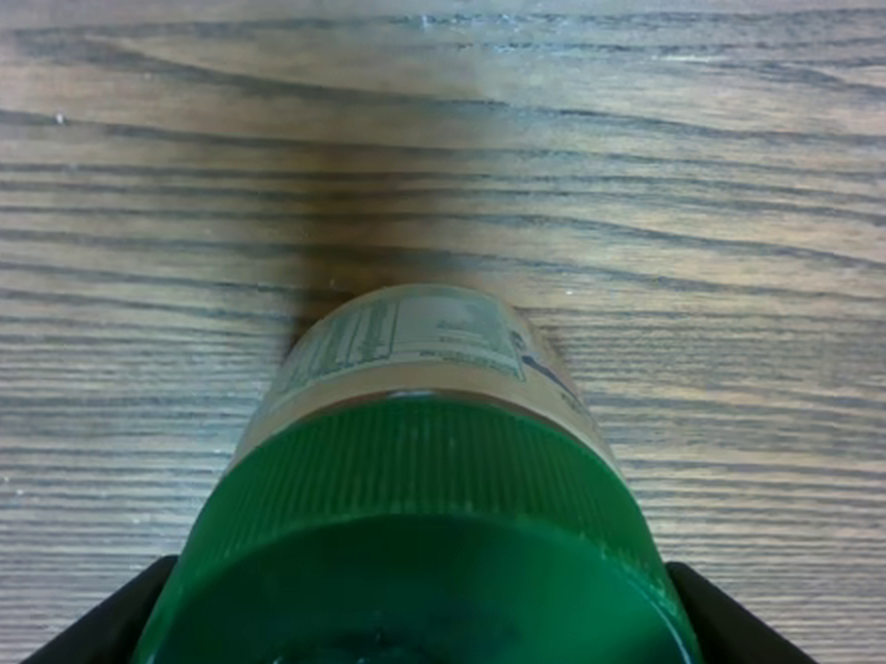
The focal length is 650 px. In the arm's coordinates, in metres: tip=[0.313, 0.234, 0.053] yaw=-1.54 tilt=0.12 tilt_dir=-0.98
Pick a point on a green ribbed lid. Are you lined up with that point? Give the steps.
Green ribbed lid: at (409, 523)
Going straight down, the gripper lands at: (418, 415)
Offset right in the picture ≈ -0.006 m
Offset up in the picture ≈ 0.029 m, after correcting for the viewing angle (in raw pixels, the point is below the landing spot)
Picture right, in the arm's axes = (cos(yaw), sin(yaw)) = (cos(-1.54), sin(-1.54)) = (0.031, -1.000)
Picture up, in the arm's axes = (-sin(yaw), cos(yaw)) = (1.000, 0.031)
Move = offset right * picture right + offset up * picture up = -0.006 * (0.031, -1.000) + 0.029 * (1.000, 0.031) = (0.029, 0.007) m
Target = tip + move = (0.313, 0.234) + (0.029, 0.007) = (0.342, 0.241) m
Length of the move = sqrt(0.029^2 + 0.007^2) = 0.030 m
Lined up (within 0.02 m)? 0.030 >= 0.02, so no
